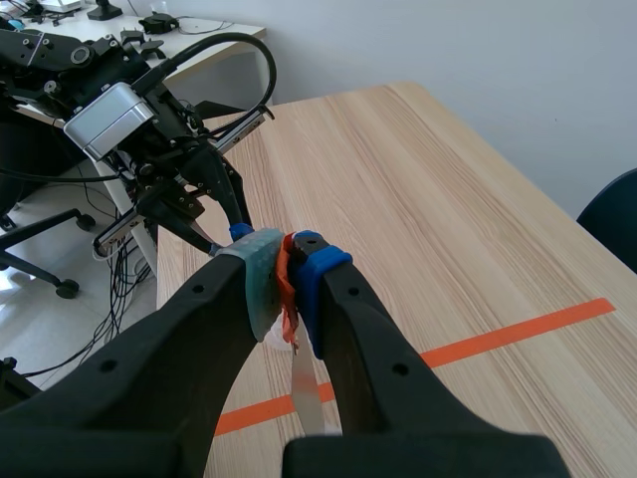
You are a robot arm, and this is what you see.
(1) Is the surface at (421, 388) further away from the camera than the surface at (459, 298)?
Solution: no
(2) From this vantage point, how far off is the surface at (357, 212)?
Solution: approximately 61.1 cm
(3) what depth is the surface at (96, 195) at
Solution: approximately 200.2 cm
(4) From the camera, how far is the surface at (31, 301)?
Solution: approximately 155.4 cm
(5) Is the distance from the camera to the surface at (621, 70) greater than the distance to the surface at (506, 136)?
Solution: no
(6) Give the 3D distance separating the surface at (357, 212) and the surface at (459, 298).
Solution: approximately 20.6 cm
